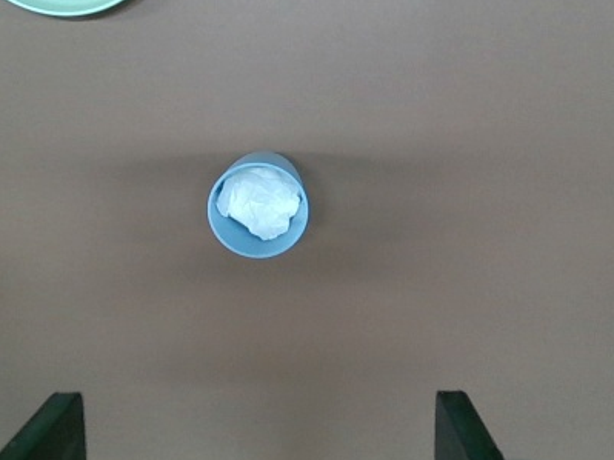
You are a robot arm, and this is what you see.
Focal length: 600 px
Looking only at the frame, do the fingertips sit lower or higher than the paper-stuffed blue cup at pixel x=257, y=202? lower
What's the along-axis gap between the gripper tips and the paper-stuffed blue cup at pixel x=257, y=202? ~34.2 cm
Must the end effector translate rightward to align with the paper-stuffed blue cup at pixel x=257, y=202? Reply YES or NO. NO
